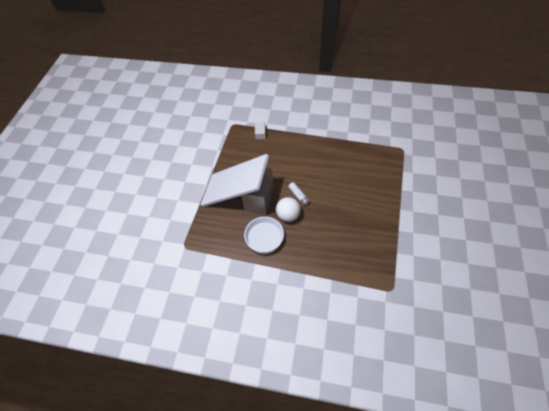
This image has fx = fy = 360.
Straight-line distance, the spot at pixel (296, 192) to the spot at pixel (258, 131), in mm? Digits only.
166
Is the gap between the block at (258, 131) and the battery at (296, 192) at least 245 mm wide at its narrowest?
No.
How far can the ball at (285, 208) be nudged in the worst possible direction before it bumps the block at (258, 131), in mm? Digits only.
168
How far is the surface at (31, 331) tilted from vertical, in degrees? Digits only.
90
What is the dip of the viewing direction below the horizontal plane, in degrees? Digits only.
59
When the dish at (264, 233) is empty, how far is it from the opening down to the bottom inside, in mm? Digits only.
13
